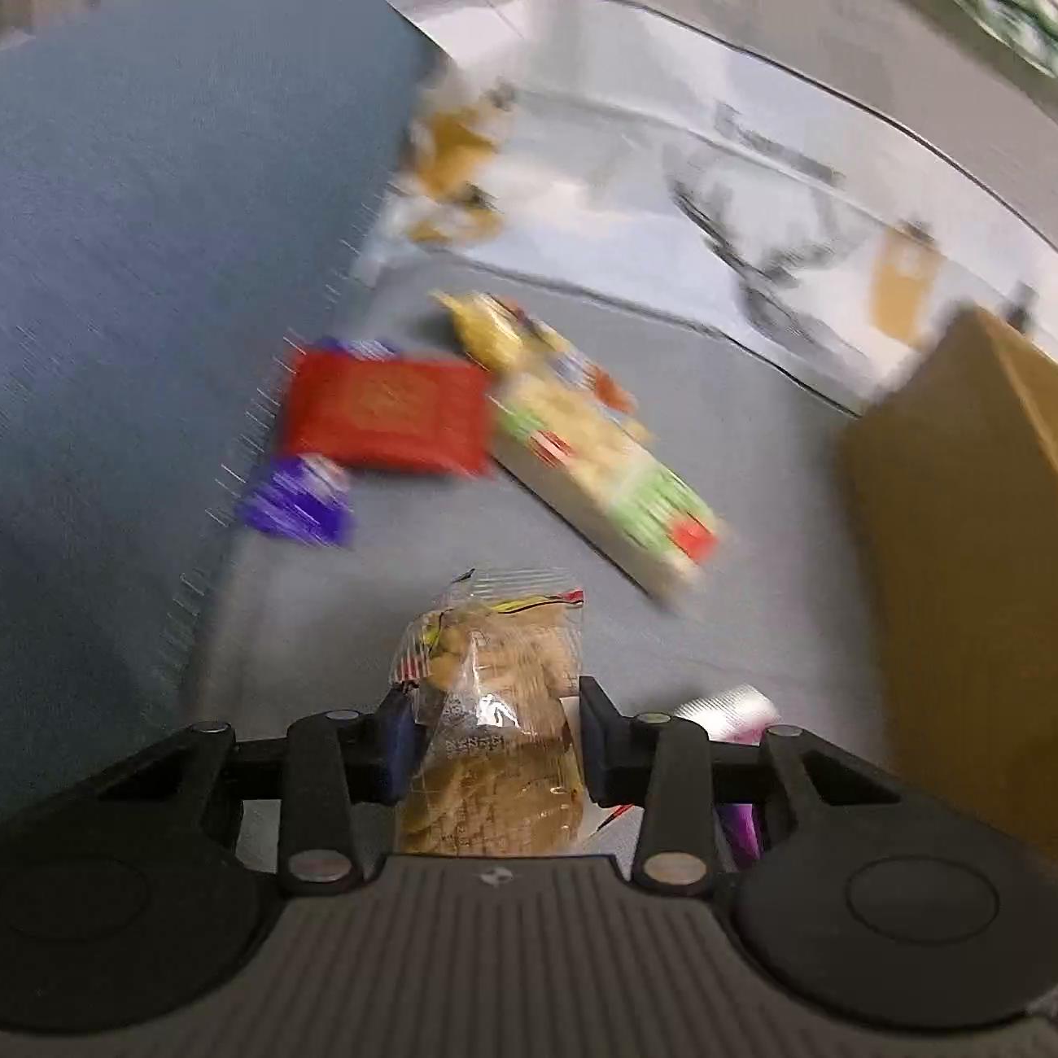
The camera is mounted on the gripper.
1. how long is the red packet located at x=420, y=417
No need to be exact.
approximately 80 mm
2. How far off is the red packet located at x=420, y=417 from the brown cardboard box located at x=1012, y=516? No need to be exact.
approximately 252 mm
